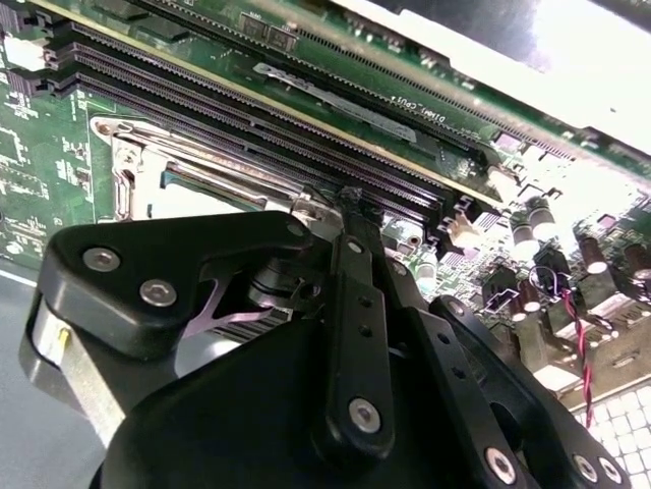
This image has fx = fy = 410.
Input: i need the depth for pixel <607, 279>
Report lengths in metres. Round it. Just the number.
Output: 0.15
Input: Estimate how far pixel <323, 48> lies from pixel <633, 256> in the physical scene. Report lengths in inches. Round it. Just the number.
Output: 5
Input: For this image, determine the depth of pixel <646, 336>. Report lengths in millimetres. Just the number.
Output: 142
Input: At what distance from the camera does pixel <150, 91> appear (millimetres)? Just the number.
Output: 136
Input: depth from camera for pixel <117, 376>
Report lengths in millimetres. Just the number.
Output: 66
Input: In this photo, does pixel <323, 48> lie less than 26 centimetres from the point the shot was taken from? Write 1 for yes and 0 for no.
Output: 1
